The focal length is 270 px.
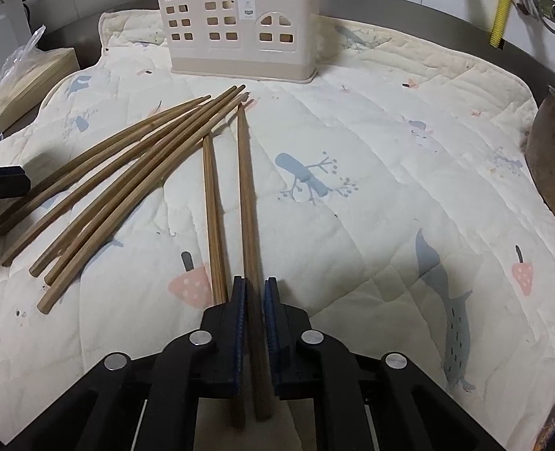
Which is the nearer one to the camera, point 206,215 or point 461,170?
point 206,215

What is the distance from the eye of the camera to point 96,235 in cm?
13.7

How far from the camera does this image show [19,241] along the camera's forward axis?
13.4 centimetres

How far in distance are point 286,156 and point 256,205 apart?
0.052 m

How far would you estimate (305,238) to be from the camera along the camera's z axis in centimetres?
14.9

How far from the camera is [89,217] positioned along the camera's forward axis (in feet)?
0.497

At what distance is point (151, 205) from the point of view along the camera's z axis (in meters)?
0.161

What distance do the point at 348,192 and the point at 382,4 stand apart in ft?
0.975

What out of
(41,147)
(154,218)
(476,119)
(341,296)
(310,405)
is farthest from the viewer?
(476,119)

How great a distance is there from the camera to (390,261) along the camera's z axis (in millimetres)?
139

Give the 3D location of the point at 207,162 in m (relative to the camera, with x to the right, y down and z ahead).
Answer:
(-0.048, -0.043, 0.181)

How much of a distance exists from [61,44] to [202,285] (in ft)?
2.228

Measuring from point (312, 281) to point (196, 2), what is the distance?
30.3 cm

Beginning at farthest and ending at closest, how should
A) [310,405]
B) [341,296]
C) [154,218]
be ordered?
1. [154,218]
2. [341,296]
3. [310,405]

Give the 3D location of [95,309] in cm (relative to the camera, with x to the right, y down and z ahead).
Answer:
(-9.4, 4.6, 11.6)

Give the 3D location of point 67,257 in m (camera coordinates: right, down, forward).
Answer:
(-0.125, 0.020, 0.129)

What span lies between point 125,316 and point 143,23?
0.445 meters

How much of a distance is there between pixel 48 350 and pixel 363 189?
21.4cm

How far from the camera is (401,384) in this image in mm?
57

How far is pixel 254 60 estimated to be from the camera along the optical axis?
0.263 metres

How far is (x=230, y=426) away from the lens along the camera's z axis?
88 mm

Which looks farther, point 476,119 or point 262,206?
point 476,119

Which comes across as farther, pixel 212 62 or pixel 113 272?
pixel 212 62
